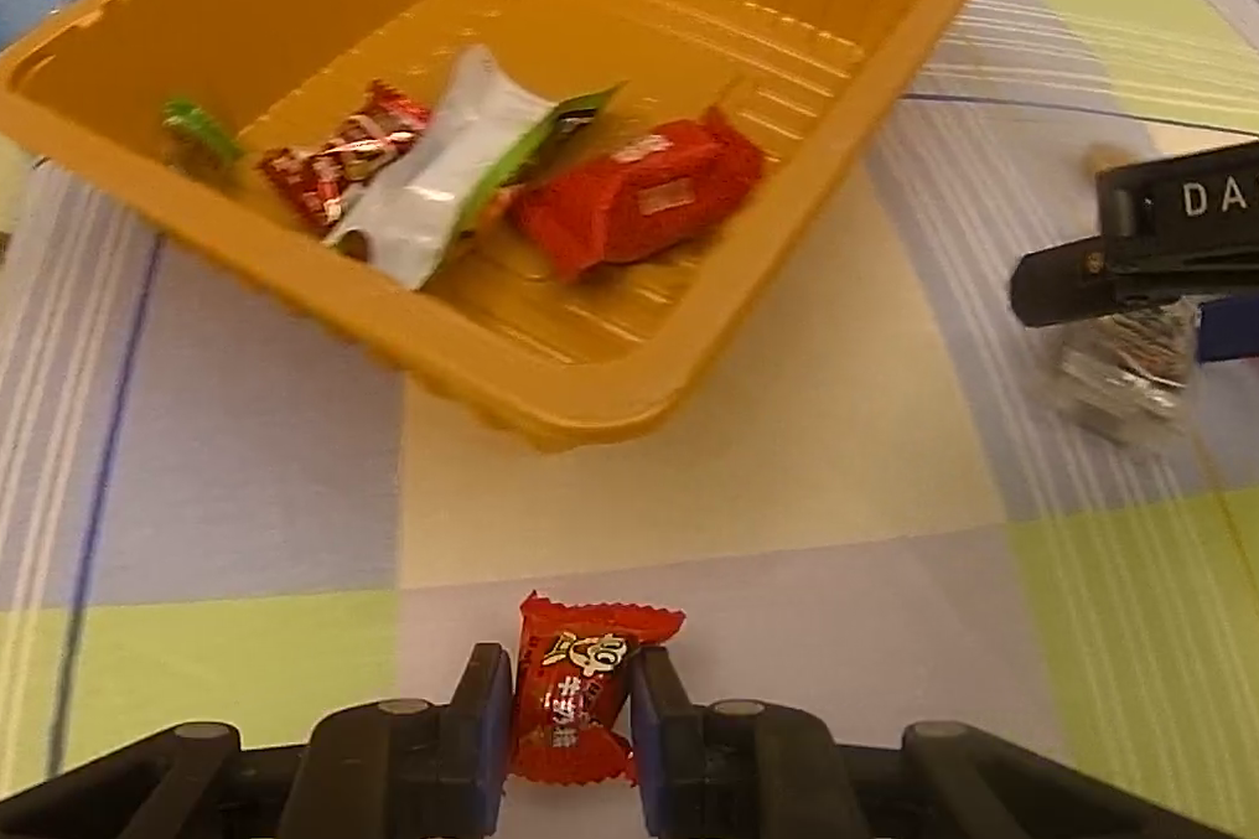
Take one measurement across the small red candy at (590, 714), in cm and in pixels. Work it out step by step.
Real size ≈ 3.1 cm
Endpoints: (582, 784), (603, 605)
Size in pixels = √((603 - 582)² + (784 - 605)²) = 180 px
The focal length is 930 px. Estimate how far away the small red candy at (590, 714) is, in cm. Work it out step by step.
Distance = focal length × real size / size in pixels = 930 × 3.1 / 180 = 16.0 cm
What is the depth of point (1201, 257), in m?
0.138
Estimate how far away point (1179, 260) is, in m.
0.142
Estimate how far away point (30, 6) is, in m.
0.659
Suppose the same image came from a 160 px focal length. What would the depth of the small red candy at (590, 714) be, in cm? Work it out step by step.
Distance = focal length × real size / size in pixels = 160 × 3.1 / 180 = 2.8 cm
